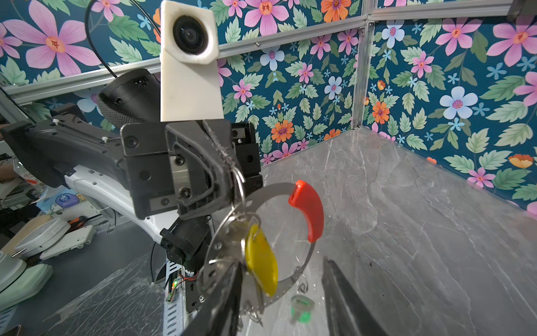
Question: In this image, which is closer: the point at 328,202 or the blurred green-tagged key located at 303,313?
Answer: The blurred green-tagged key located at 303,313 is nearer.

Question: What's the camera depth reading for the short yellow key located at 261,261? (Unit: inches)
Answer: I'd estimate 3.6 inches.

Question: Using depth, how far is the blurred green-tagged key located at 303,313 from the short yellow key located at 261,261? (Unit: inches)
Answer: I get 14.2 inches.

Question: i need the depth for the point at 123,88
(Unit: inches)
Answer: Estimated at 7.3 inches.

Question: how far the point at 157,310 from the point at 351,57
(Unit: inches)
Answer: That's roughly 36.9 inches.

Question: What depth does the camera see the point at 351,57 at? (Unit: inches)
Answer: About 28.2 inches.

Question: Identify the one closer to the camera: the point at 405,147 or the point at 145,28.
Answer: Looks like the point at 145,28.

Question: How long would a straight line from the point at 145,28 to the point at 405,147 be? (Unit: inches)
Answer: Straight line: 34.1 inches.

